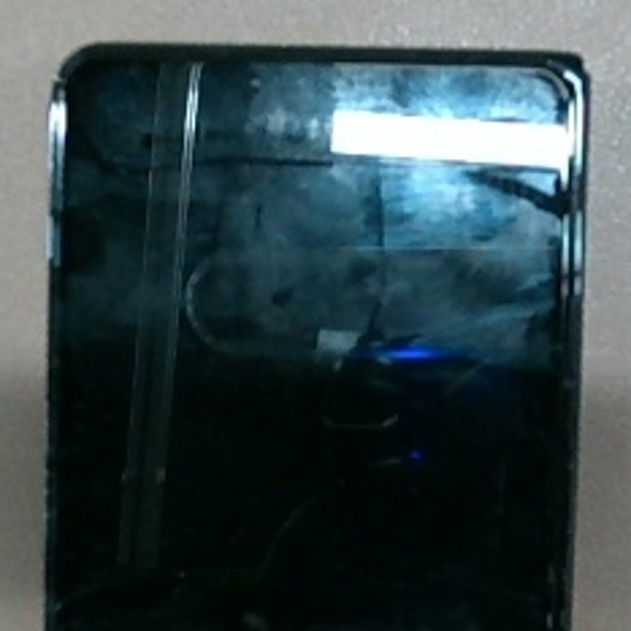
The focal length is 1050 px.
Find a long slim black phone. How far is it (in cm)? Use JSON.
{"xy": [318, 518], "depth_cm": 13.7}
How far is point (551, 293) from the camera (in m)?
0.135
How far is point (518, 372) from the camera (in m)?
0.135
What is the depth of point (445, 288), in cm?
13.5
